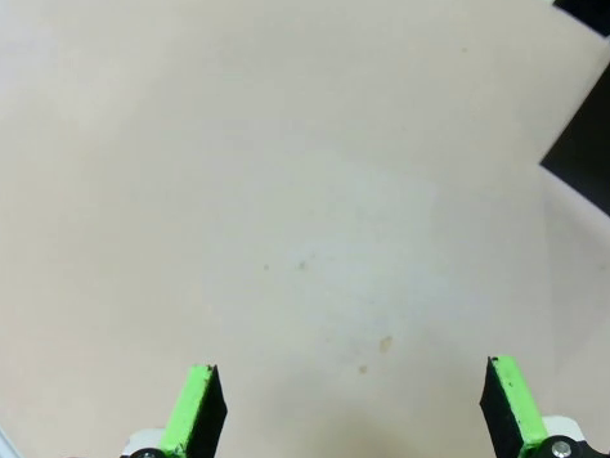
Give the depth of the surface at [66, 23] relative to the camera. 43.4 centimeters
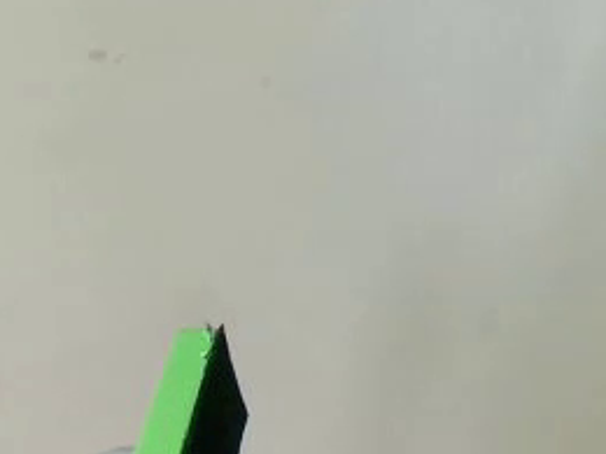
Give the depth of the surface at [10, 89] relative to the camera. 44.0 centimeters
